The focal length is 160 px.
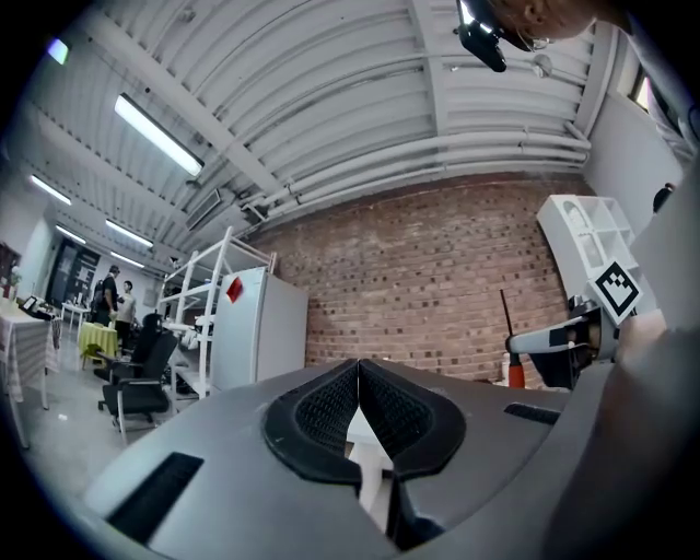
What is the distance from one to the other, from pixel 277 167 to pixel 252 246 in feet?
3.765

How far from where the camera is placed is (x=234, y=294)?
976 mm

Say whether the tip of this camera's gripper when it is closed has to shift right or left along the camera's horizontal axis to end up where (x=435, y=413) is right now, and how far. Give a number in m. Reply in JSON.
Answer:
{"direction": "right", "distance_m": 0.023}

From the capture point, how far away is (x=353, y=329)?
4.142 ft

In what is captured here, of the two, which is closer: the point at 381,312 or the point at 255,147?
the point at 381,312

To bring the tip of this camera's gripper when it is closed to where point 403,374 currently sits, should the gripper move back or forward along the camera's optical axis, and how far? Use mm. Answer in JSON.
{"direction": "back", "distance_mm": 22}

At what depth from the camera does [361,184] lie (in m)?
1.492

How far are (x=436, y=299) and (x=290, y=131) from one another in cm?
202.5

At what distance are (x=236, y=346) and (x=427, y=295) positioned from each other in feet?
4.332

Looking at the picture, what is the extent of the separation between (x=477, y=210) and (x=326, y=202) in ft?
5.052

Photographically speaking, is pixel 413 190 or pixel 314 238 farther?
pixel 314 238

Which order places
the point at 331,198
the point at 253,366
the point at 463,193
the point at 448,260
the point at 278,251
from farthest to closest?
the point at 278,251 → the point at 331,198 → the point at 463,193 → the point at 448,260 → the point at 253,366

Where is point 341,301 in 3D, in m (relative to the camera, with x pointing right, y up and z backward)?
(-0.103, -0.192, -1.377)

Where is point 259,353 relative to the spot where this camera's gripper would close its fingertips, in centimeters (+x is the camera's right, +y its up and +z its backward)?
(-57.0, -39.7, -75.0)

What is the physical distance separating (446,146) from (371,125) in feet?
2.417

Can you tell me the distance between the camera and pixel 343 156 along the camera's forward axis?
1.583 meters

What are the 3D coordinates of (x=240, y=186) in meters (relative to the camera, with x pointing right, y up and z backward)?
(-1.523, 1.234, -1.788)

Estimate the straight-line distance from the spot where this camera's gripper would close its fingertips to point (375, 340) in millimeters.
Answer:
1151

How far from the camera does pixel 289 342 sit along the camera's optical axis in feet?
3.679

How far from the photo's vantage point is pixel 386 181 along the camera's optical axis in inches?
55.66

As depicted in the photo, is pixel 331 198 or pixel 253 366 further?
pixel 331 198

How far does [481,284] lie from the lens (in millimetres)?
1012

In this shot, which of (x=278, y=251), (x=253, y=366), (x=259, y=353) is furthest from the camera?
(x=278, y=251)

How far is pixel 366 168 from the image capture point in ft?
5.013

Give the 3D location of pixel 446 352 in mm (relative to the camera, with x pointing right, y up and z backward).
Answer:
(621, -499, -971)

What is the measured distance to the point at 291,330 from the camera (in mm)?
1167

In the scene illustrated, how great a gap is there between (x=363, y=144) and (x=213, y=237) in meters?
2.663
